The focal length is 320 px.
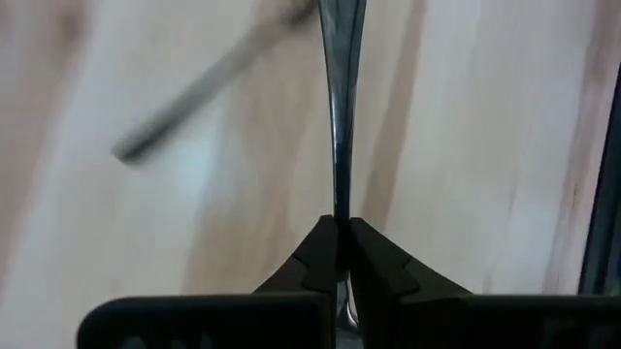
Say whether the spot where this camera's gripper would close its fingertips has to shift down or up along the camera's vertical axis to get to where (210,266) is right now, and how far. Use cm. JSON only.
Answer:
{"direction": "down", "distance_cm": 3.0}

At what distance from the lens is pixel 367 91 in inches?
7.16

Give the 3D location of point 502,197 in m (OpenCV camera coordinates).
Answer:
(0.112, 0.012, 0.185)

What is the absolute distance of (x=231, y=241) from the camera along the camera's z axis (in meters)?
0.173

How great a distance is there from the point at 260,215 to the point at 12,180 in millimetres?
133

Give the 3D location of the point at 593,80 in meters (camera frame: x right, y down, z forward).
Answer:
(0.173, -0.060, 0.193)

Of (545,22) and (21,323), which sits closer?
(21,323)

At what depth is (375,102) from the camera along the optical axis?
18.2 cm

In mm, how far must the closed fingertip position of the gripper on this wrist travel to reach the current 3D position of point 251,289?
89

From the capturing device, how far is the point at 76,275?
16.7 cm

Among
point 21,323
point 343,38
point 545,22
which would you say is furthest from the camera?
point 545,22

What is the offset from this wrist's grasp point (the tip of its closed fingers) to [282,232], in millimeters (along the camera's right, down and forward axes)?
(-27, 11, 66)

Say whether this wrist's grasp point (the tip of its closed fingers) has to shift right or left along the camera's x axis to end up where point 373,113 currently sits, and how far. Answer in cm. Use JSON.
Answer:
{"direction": "right", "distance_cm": 2.4}

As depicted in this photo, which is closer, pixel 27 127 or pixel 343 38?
pixel 343 38

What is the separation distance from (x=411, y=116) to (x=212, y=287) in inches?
5.85

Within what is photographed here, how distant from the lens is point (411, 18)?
18.6 centimetres

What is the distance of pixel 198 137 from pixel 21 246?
0.358 feet

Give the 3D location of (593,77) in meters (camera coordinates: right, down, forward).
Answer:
(0.173, -0.062, 0.193)

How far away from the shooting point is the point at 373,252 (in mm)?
78

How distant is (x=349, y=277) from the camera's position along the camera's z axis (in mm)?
92

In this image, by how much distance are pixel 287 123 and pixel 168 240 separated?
9.2 cm

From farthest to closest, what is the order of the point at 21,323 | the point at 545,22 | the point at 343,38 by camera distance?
the point at 545,22 > the point at 21,323 > the point at 343,38

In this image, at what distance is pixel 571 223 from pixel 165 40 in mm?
262

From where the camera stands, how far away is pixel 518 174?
18.7 cm

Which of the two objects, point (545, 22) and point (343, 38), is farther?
point (545, 22)

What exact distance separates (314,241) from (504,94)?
168 millimetres

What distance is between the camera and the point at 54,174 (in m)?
0.168
